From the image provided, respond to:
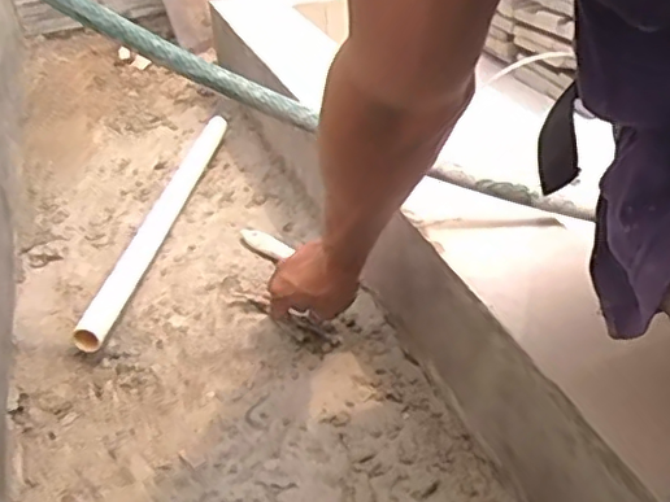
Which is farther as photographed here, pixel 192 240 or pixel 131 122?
pixel 131 122

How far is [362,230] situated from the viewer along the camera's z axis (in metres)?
0.566

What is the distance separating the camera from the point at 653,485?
0.412 meters

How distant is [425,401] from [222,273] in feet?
1.044

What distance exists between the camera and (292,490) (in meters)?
0.616

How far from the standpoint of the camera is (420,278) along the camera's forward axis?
0.657 meters

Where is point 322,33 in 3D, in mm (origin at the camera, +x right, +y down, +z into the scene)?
(-23, -389, 1310)

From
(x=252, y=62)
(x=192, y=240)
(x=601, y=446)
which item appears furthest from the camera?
(x=252, y=62)

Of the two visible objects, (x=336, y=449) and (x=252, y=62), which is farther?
(x=252, y=62)

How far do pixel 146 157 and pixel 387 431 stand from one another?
680 millimetres

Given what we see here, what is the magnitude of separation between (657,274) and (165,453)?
0.463 m

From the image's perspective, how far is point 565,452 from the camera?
48.3cm

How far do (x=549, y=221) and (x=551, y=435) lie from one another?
0.698ft

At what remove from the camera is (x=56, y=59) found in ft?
4.780

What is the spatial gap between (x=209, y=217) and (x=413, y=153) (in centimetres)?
56.4

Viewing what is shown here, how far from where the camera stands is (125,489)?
62.7 cm

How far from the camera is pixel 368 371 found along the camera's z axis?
72.3cm

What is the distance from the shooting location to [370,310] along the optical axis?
78.4 cm

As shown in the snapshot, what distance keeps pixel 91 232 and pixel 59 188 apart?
13.8cm

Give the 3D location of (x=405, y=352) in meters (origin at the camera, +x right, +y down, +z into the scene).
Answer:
(0.073, 0.104, 0.744)

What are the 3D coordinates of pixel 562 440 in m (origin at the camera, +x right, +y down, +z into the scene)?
(0.151, 0.126, 0.482)

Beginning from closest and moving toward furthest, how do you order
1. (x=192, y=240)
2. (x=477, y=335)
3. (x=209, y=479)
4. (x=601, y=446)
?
(x=601, y=446), (x=477, y=335), (x=209, y=479), (x=192, y=240)

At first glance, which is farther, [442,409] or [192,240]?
[192,240]
